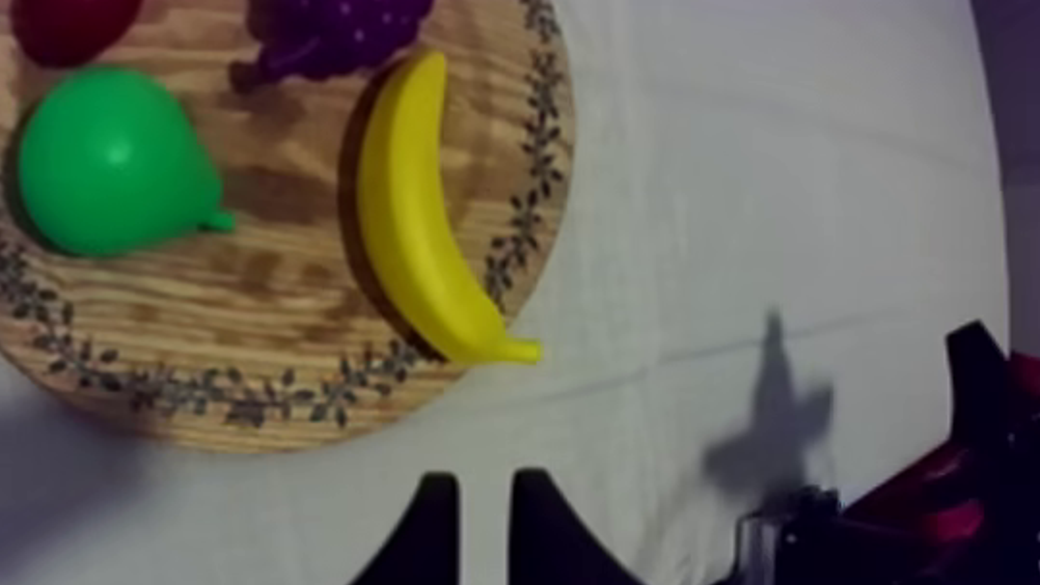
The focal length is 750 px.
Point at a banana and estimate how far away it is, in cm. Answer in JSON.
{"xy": [413, 222], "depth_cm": 32.1}
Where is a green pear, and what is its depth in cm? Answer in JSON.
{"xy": [107, 163], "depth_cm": 23.8}
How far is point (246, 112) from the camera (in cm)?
31.5
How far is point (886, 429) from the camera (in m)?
0.616
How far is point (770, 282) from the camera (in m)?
0.516
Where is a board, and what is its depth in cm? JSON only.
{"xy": [213, 367], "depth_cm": 30.7}
